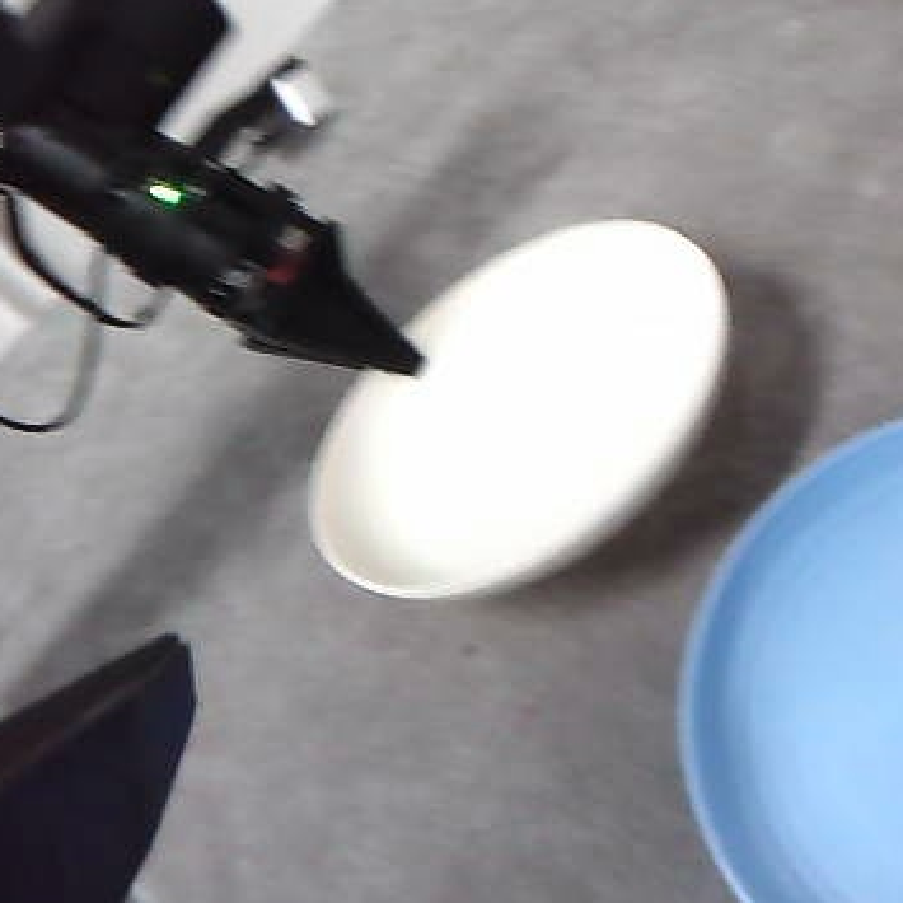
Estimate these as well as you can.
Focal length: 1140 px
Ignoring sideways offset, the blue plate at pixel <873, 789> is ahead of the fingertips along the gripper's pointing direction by 19 cm.
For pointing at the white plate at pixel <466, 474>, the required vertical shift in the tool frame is down.
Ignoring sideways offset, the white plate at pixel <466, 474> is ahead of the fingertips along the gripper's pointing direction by 35 cm.
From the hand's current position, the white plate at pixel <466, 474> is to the left.
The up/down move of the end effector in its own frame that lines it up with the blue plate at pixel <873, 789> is 17 cm down.
